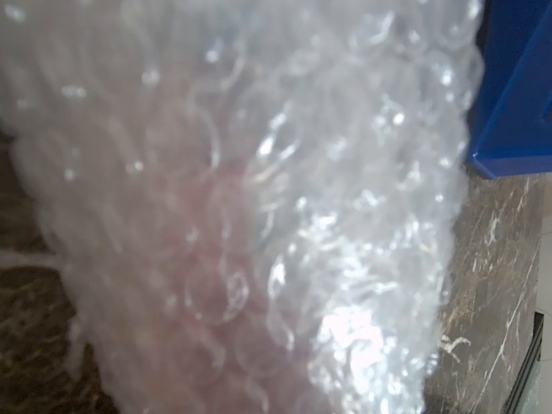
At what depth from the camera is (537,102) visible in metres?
0.225

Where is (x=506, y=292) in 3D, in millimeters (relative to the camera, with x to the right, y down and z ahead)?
(246, 88, 392)

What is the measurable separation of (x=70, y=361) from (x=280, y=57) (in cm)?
7.9

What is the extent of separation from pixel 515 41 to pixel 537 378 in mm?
567

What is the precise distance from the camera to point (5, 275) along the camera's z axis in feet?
0.246

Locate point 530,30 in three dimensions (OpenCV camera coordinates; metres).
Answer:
(0.148, -0.095, 0.231)

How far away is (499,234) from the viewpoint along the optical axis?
346 millimetres

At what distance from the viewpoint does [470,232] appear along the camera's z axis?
28.8 cm

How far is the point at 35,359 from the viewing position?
79 millimetres

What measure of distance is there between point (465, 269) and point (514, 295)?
0.189m

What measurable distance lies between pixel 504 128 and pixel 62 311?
0.249m

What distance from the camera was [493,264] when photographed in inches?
13.58

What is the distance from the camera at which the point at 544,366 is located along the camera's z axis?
61.3cm

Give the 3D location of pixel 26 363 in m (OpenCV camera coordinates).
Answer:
(-0.055, 0.033, 0.078)

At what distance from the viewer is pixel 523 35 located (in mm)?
233

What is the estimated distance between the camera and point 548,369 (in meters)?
0.610
